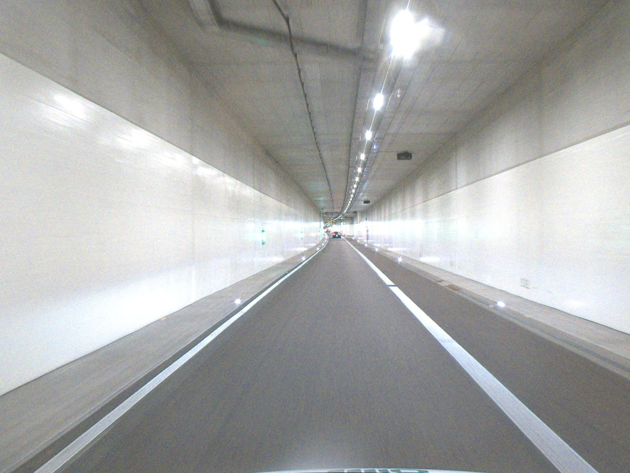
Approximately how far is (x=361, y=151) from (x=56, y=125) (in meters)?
21.7

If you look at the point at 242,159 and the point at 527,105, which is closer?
the point at 527,105

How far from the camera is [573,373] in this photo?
710 centimetres

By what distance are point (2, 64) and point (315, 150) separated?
2202 cm

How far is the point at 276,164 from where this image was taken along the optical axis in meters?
31.7

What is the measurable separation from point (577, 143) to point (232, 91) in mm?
8523

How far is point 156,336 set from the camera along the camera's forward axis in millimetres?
9395

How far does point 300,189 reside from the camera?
5052 centimetres

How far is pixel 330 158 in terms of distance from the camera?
30766mm

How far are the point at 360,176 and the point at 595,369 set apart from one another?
33454 mm

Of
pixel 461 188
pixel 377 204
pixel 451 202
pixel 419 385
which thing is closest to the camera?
pixel 419 385

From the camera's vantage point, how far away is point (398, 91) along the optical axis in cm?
1556

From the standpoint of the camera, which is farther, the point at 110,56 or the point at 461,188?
the point at 461,188

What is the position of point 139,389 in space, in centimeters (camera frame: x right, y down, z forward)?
(-167, 140, 619)

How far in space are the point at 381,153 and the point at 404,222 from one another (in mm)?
15480

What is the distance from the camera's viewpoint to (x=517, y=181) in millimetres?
15380

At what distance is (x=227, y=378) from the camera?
6.80 m

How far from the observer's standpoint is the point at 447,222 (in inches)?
1002

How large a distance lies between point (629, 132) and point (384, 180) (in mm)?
34084

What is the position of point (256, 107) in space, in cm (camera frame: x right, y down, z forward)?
(-166, -353, 1832)

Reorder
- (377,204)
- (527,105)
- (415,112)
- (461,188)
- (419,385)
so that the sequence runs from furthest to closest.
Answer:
(377,204) → (461,188) → (415,112) → (527,105) → (419,385)

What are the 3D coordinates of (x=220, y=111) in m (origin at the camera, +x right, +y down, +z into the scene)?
(-2.53, -3.20, 17.17)

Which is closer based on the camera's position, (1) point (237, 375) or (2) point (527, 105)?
(1) point (237, 375)
